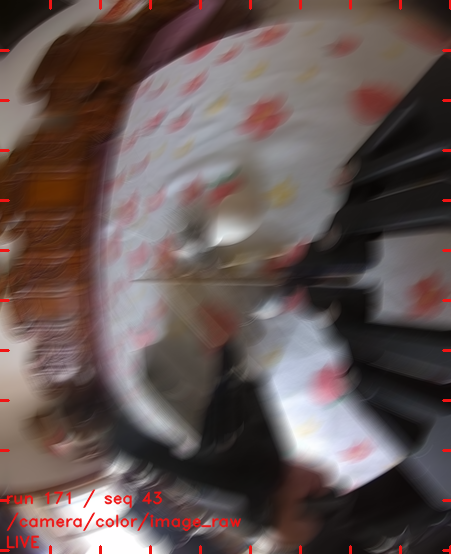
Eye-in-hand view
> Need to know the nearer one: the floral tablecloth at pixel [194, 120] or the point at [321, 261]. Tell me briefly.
The point at [321, 261].
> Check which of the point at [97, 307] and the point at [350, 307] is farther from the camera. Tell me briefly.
The point at [97, 307] is the farther one.
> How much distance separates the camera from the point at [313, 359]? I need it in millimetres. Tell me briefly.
Its depth is about 192 mm.
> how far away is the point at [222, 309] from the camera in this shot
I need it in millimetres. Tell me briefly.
I'd estimate 260 mm.
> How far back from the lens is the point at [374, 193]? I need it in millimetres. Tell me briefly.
Roughly 62 mm.
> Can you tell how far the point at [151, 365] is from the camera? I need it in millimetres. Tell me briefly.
Its depth is about 364 mm.
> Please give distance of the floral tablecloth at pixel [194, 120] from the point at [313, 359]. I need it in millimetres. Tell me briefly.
Best guess: 347 mm.
